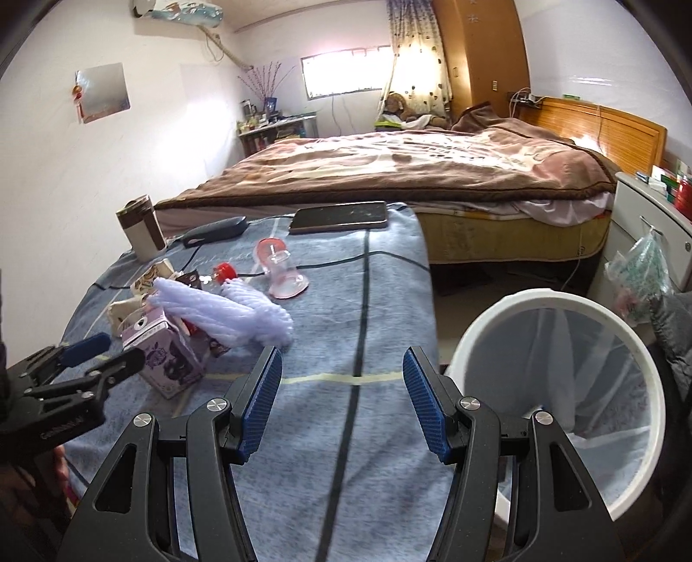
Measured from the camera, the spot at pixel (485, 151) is 107.7 cm away.
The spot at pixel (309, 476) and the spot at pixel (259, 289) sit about 22.5 cm from each other.
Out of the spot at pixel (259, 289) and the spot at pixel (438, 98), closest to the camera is the spot at pixel (259, 289).
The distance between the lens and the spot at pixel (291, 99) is 233.3 cm.
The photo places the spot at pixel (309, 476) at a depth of 13.9 cm.
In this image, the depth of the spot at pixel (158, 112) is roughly 124.1 cm.
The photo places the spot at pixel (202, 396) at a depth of 20.0 cm.
